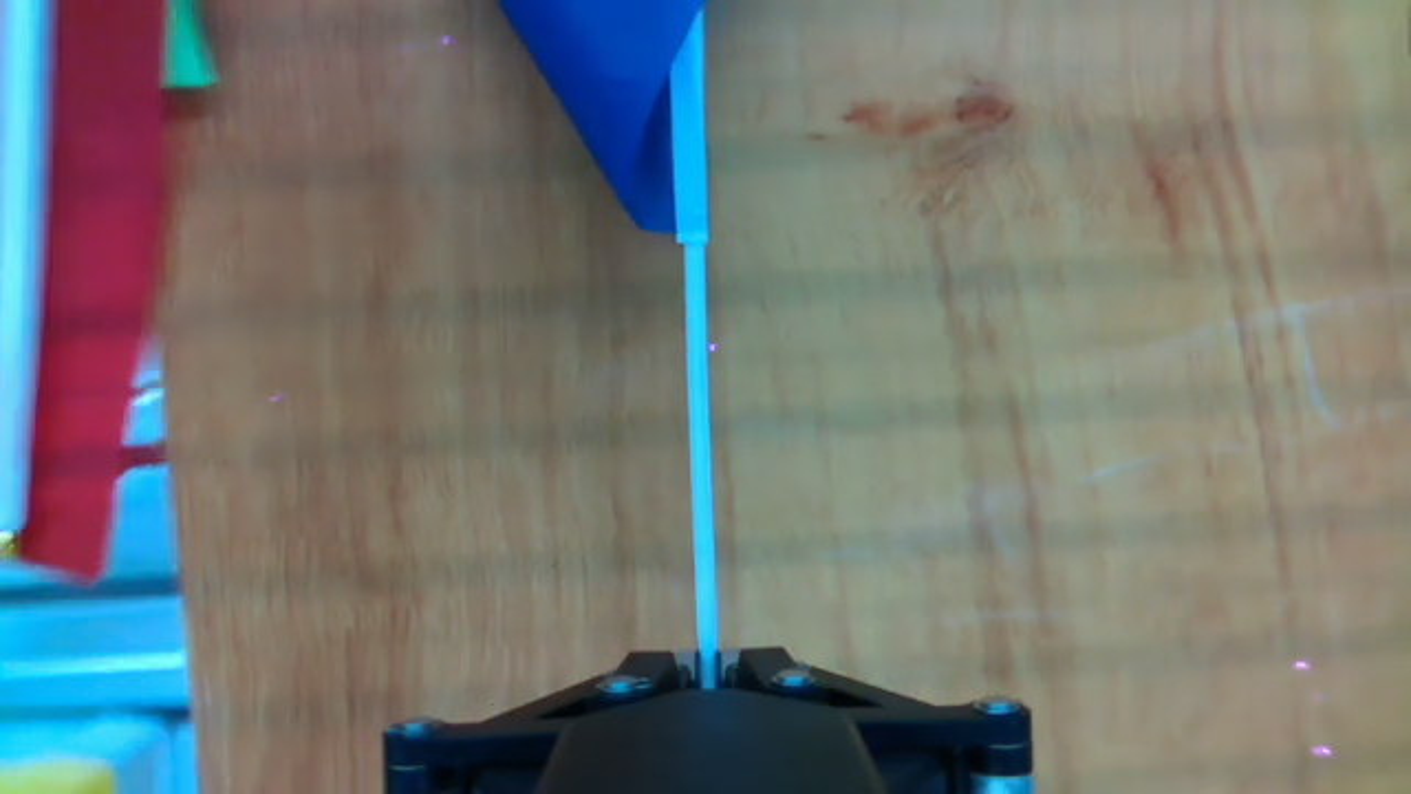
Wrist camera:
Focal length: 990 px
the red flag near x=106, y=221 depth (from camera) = 286 millimetres
